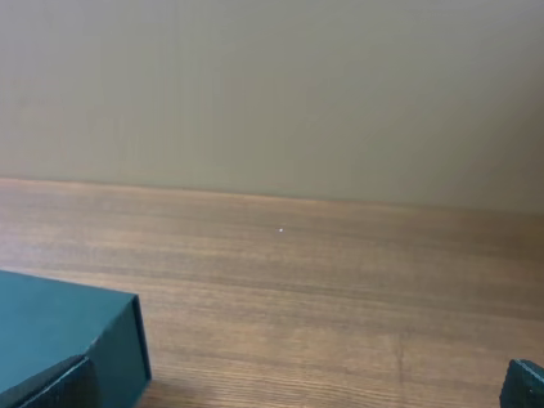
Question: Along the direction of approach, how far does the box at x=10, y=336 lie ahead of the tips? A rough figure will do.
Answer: About 12cm.

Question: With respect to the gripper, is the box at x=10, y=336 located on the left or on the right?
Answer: Left.

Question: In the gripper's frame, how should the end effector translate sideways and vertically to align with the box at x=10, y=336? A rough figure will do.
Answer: Left by 17cm, down by 9cm.

